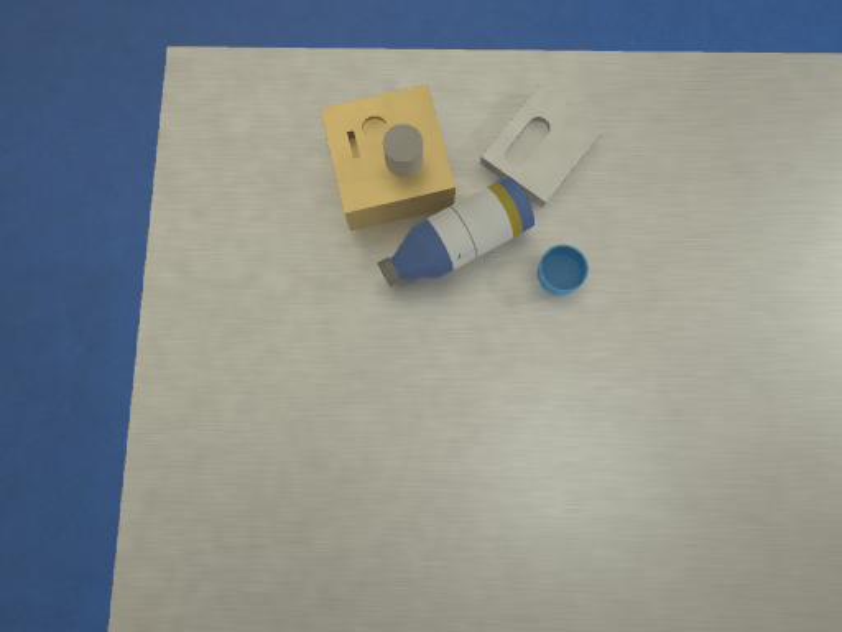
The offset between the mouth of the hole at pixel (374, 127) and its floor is 0.7 cm.
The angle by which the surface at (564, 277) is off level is 0 degrees.
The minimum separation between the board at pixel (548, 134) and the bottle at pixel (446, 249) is 1.1 cm.
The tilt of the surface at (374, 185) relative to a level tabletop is 0 degrees.
